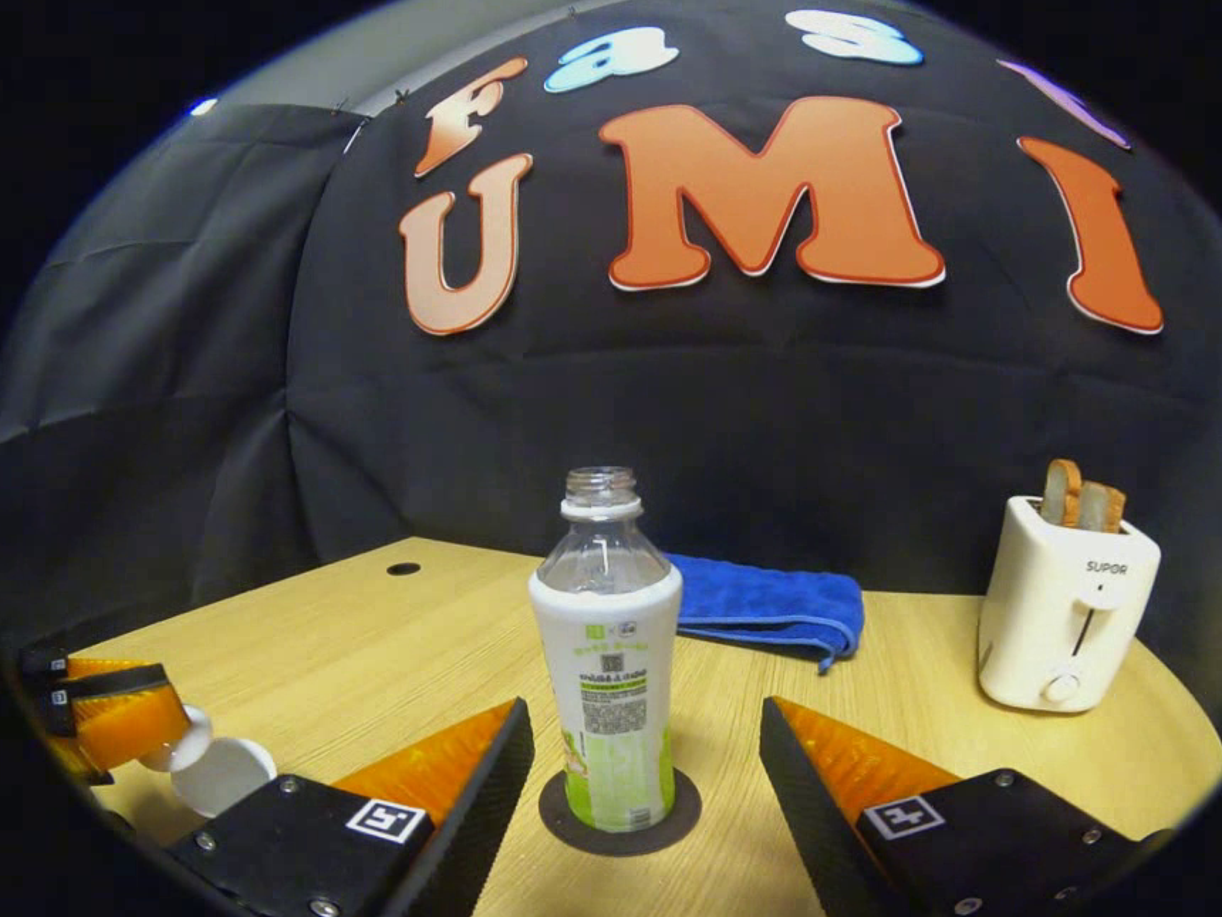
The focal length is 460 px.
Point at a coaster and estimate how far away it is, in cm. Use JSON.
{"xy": [625, 842], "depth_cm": 18.6}
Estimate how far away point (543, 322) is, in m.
0.51
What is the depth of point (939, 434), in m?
0.37
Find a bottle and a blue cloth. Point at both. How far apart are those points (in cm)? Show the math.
Bottle: pixel (608, 657), depth ≈ 15.0 cm
Blue cloth: pixel (772, 603), depth ≈ 40.4 cm
Difference across the image ≈ 13.7 cm
Depth difference = 40.4 − 15.0 = 25.4 cm
Distance = √(difference across the image² + depth difference²) = √(13.7² + 25.4²) = 28.9 cm
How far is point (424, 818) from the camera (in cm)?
6.5
